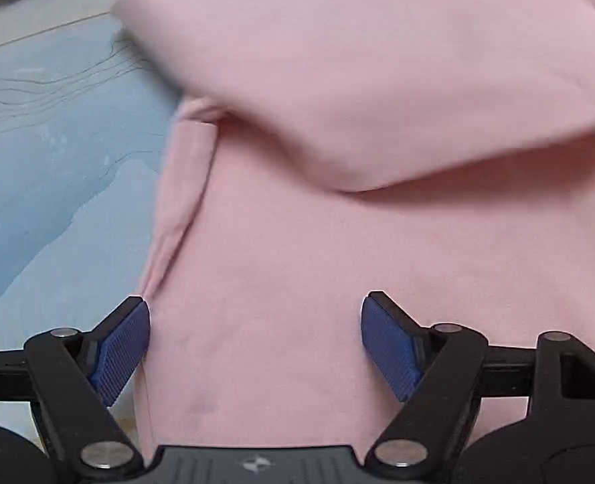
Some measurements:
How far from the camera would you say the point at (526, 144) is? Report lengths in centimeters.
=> It's about 19.1 centimeters away.
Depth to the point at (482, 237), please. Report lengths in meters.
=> I'd estimate 0.178 meters.
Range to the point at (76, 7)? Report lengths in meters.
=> Approximately 0.328 meters.
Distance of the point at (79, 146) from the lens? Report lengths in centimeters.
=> About 23.0 centimeters from the camera.
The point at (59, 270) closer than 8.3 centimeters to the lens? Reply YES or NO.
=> NO
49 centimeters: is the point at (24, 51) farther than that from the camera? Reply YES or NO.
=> NO
